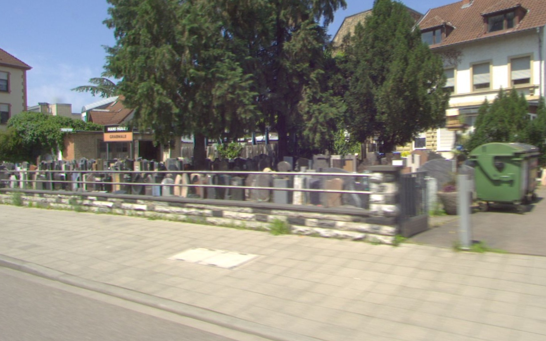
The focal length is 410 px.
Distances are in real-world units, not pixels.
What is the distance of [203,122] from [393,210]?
866 cm

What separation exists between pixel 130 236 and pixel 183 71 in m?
6.26

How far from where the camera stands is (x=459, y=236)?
6233mm

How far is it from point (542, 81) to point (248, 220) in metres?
21.8

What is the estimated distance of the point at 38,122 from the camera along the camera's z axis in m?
34.5

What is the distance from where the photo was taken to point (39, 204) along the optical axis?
12.3 meters

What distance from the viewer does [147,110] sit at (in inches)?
500

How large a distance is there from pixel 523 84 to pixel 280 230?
87.7ft

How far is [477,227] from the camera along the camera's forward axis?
22.9 feet

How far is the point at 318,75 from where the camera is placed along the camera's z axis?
57.7 feet

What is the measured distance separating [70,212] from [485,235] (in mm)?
9875

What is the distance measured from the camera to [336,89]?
18.8m

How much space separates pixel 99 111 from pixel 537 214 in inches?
2284

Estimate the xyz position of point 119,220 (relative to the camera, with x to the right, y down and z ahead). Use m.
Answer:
(-3.36, 1.06, 9.34)

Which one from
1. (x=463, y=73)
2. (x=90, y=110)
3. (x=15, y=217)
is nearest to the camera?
(x=15, y=217)

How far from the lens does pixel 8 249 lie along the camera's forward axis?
285 inches

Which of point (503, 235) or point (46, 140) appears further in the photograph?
point (46, 140)

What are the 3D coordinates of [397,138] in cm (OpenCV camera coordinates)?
(549, -134, 1744)

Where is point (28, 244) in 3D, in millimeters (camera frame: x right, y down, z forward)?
(-4240, 1236, 7531)

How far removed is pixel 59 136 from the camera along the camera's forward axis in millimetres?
33141

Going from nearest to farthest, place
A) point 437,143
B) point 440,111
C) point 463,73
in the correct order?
point 440,111 → point 437,143 → point 463,73

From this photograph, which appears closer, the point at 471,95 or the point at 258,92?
the point at 258,92

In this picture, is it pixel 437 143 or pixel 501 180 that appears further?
pixel 437 143
